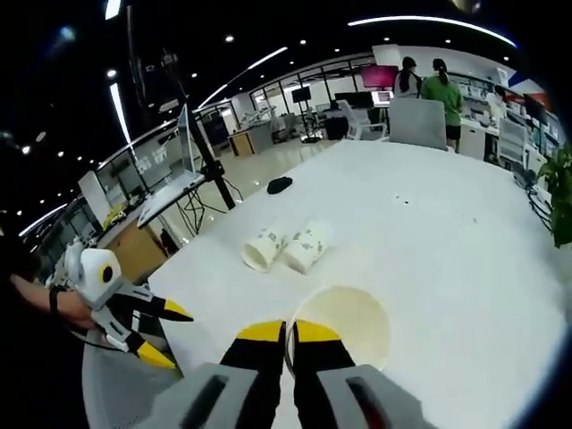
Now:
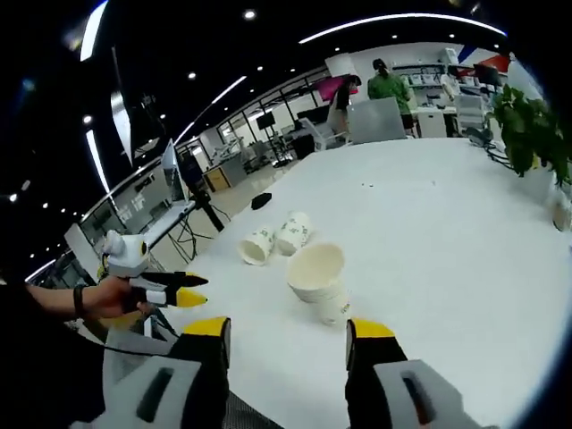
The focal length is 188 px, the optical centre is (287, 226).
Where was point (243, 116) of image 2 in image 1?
[279, 86]
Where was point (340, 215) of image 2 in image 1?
[364, 232]
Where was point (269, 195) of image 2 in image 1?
[289, 180]
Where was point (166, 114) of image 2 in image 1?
[198, 73]
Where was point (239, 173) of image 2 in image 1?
[265, 142]
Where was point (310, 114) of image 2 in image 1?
[349, 97]
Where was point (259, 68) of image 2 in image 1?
[302, 41]
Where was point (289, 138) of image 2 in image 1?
[322, 117]
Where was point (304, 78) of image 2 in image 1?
[348, 60]
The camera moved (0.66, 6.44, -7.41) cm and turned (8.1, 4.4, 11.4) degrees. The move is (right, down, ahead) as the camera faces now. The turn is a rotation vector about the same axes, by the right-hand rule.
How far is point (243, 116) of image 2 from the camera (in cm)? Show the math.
Match in image 1: (279, 86)
Lens distortion: too large to triangulate
Depth ≈ 467.5 cm
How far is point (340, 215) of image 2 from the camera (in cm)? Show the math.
Match in image 1: (364, 232)
Lens distortion: small
With the camera's turn undone = (364, 232) rotated by (-8.1, -4.4, -11.4) degrees = (351, 244)
Disparity in y = 244 − 215 = 29 px
Pixels from centre = 244 − 226 = 18 px
Depth = (focal length × move down − pixels from centre × move ahead) ÷ disparity = (188 × 6.44 − 18 × (-7.41)) ÷ 29 = (1210.72 − (-133.38)) ÷ 29 = 1344.1 ÷ 29 = 46.3 cm
